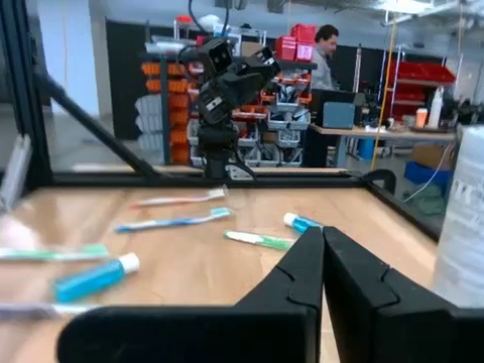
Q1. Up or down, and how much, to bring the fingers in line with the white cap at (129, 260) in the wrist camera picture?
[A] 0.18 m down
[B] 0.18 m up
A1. [A]

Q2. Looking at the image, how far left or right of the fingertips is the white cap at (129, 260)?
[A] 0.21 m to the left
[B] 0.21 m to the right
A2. [A]

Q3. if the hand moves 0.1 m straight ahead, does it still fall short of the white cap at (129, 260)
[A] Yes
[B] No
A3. [A]

